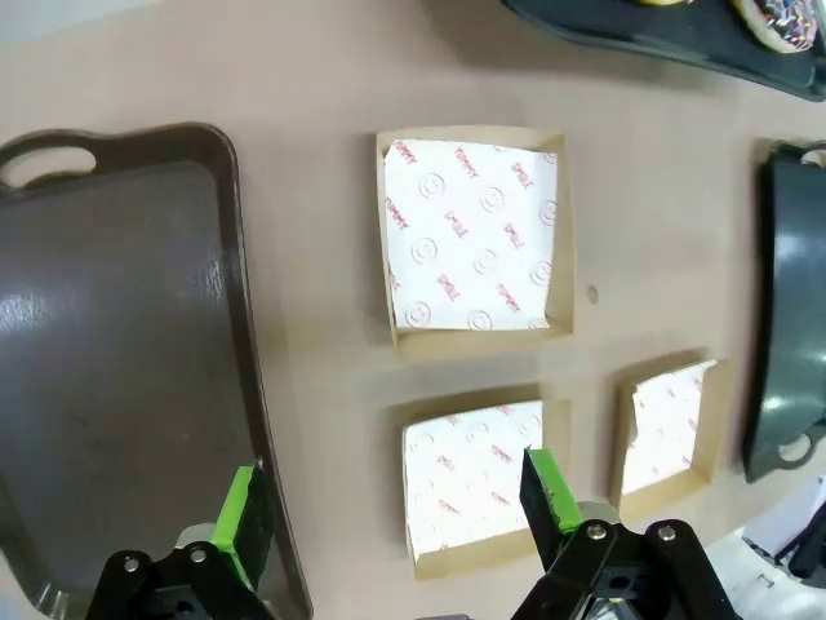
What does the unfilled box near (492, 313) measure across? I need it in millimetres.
134 millimetres or so.
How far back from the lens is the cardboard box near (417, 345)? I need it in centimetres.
32.4 centimetres from the camera.
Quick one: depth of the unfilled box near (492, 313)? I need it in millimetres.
It's roughly 336 millimetres from the lens.
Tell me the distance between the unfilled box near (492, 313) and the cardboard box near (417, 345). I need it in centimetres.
My estimate is 6.0 centimetres.
